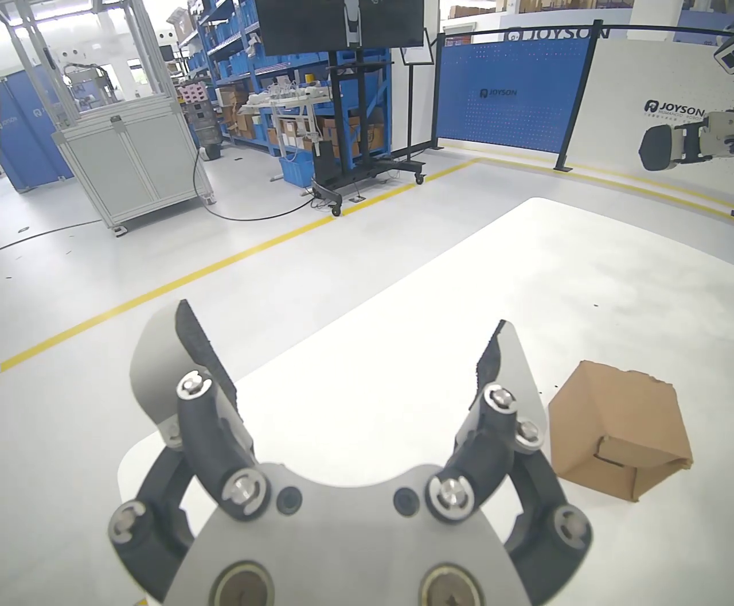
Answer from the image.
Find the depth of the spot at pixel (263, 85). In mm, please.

The camera is 3656 millimetres from the spot at pixel (263, 85).

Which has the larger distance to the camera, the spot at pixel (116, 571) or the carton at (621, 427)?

The spot at pixel (116, 571) is deeper.

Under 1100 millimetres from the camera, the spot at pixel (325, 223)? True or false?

False.

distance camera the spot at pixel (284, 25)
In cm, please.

Somewhere near 150.8 centimetres.

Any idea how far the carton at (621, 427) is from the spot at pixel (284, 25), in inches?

Around 89.5 inches, point to point.

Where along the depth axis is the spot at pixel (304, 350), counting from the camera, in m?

Close to 0.386 metres.

